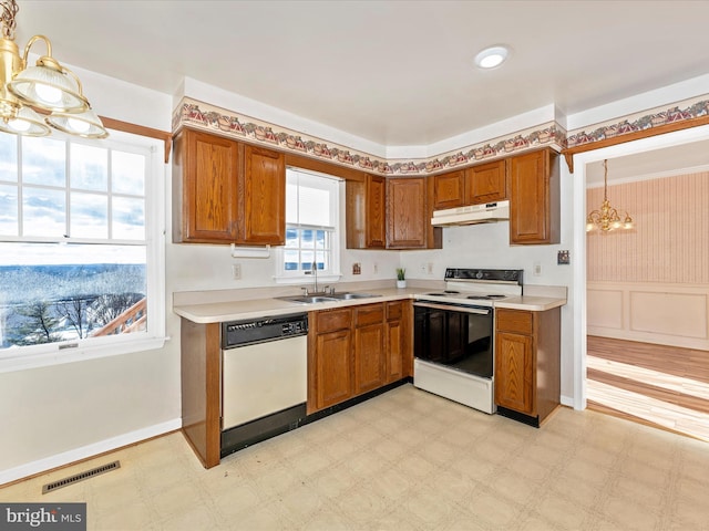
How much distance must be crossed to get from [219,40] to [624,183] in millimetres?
6218

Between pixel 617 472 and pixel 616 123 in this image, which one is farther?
pixel 616 123

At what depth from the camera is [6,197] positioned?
6.86 feet

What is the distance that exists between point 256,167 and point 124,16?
118 centimetres

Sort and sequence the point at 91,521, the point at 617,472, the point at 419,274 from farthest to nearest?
the point at 419,274 → the point at 617,472 → the point at 91,521

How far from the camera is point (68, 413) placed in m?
2.26

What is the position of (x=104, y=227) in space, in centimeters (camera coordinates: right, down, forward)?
(-180, -28, 246)

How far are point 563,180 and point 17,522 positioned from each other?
175 inches

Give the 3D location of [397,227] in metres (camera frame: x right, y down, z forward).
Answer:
(0.48, -0.43, 3.87)

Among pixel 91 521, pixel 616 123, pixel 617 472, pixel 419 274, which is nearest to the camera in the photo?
pixel 91 521

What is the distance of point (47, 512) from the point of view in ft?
6.00

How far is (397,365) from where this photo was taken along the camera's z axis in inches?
136

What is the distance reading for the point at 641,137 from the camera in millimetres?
2695

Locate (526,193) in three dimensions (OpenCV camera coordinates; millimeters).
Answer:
(1536, -647, 3039)

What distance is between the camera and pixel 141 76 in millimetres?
2414

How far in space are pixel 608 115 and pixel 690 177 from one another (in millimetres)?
3303

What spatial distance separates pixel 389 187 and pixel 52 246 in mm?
2998

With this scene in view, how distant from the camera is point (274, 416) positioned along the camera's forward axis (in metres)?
2.54

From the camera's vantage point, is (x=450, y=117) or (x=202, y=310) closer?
(x=202, y=310)

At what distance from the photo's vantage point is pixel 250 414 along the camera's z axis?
95.0 inches

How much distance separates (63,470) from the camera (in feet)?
7.14

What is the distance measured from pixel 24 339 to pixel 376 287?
308 cm

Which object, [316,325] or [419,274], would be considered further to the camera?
[419,274]
